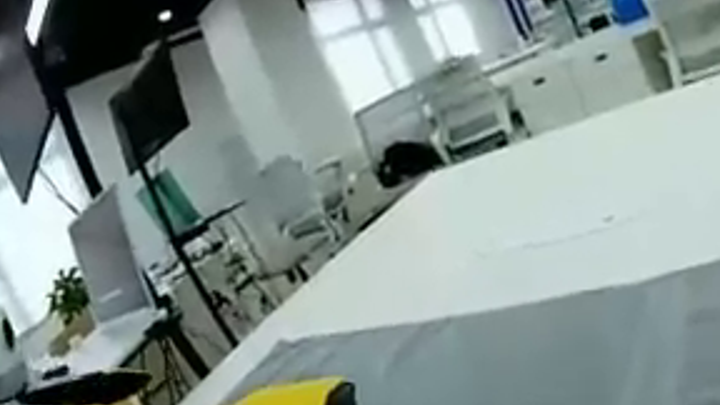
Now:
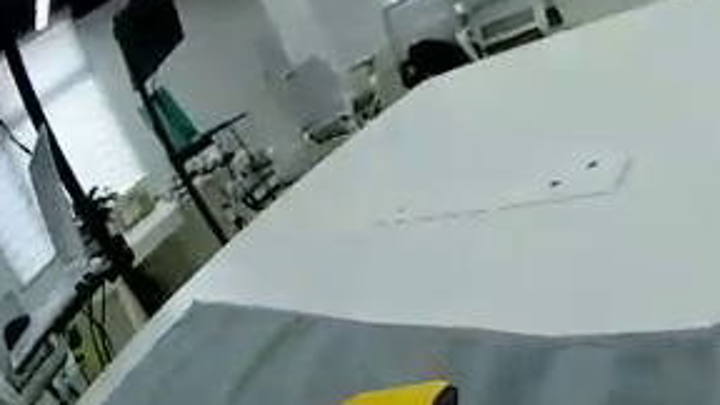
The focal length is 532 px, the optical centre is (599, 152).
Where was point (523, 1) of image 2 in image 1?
[487, 105]
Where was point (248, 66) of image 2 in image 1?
[215, 162]
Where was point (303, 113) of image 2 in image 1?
[276, 210]
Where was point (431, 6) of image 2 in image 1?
[401, 108]
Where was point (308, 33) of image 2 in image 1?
[276, 132]
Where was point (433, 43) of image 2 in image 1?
[407, 145]
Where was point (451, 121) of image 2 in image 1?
[486, 197]
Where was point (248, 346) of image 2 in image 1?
[376, 351]
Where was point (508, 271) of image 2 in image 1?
[595, 264]
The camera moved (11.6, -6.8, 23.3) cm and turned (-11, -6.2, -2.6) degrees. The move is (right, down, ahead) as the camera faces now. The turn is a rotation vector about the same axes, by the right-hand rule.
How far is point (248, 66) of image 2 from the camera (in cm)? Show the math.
In image 1: (215, 162)
Lens distortion: too large to triangulate
Depth by eye ~ 424.0 cm
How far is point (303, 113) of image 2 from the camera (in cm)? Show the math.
In image 1: (276, 210)
Lens distortion: too large to triangulate
Depth by eye ~ 336.1 cm
